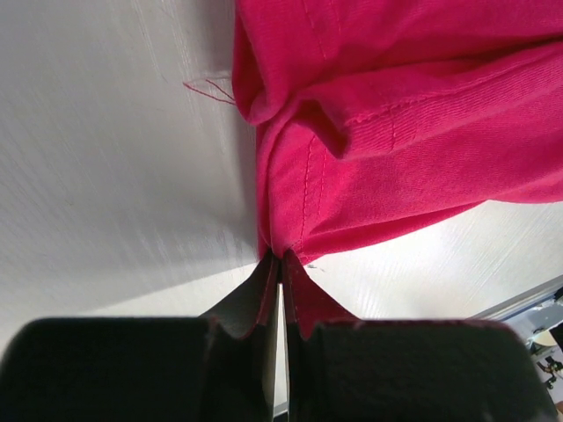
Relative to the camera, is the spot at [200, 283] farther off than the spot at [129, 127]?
yes
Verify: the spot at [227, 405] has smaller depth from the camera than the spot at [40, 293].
yes
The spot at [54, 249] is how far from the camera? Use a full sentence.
The spot at [54, 249] lies at roughly 4.2 inches from the camera.
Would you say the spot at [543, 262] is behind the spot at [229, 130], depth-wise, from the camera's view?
yes
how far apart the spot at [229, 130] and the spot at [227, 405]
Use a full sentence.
The vector from the spot at [229, 130] to the spot at [227, 405] has a length of 2.9 inches.
